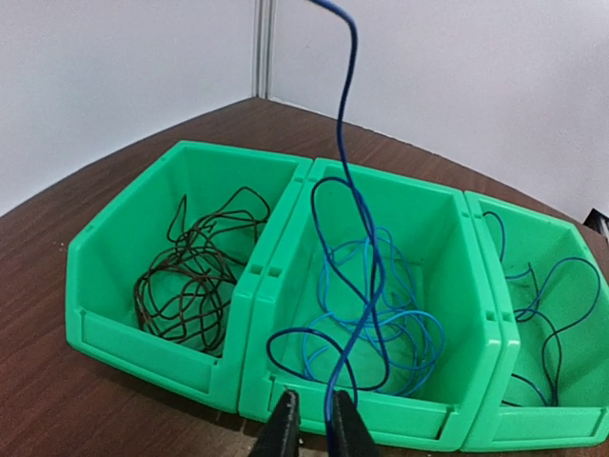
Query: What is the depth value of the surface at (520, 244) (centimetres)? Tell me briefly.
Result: Roughly 23.6 centimetres.
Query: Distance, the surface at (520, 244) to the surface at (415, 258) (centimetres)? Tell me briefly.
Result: Around 9.6 centimetres.
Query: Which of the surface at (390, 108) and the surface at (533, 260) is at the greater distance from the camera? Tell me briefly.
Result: The surface at (390, 108) sits farther back.
